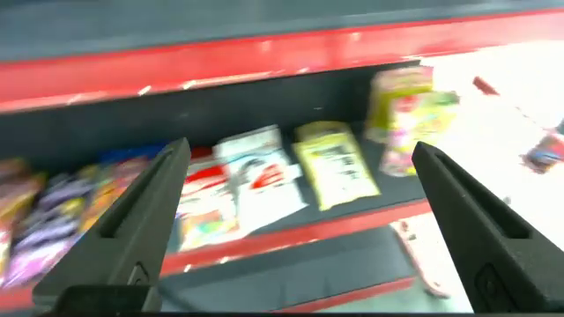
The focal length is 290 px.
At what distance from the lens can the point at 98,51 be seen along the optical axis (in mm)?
270

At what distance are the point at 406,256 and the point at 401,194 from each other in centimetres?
40.7

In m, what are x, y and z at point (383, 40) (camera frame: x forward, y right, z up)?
(0.306, 0.112, 0.133)

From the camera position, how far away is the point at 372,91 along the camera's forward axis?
0.748 m

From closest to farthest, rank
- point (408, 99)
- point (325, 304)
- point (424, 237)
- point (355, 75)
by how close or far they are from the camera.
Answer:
point (408, 99) → point (355, 75) → point (325, 304) → point (424, 237)

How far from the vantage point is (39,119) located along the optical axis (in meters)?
0.603

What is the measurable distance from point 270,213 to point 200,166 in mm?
198

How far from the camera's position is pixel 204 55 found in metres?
0.283

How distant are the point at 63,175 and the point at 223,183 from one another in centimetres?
39.3

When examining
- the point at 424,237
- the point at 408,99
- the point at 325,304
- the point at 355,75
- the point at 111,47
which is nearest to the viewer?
the point at 111,47

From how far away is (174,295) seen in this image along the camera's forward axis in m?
0.867

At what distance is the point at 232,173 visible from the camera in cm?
63.1

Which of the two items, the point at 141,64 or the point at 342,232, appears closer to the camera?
the point at 141,64

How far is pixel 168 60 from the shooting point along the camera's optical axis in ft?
0.919

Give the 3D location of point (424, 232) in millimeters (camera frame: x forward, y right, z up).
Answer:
(1124, 567, -265)

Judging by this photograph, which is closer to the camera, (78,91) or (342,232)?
(78,91)

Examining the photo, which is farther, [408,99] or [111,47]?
[408,99]

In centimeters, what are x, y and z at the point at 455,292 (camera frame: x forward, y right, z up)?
(88.5, 54.2, -39.2)

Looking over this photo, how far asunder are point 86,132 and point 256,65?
0.540 meters

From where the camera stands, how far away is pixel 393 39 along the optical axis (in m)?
0.307

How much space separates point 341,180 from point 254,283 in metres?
0.466

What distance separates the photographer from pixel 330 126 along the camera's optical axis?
2.547 ft

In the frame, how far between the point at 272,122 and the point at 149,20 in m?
0.464
